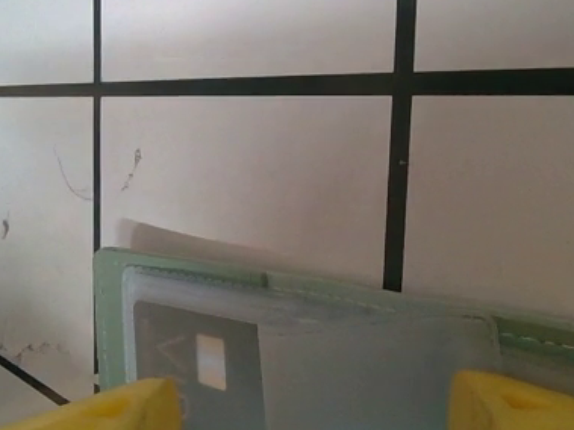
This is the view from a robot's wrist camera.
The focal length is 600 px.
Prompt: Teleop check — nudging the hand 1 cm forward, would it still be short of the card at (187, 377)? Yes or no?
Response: Yes

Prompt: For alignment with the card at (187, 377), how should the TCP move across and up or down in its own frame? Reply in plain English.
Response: Move 2.7 cm to the left and 2.4 cm down.

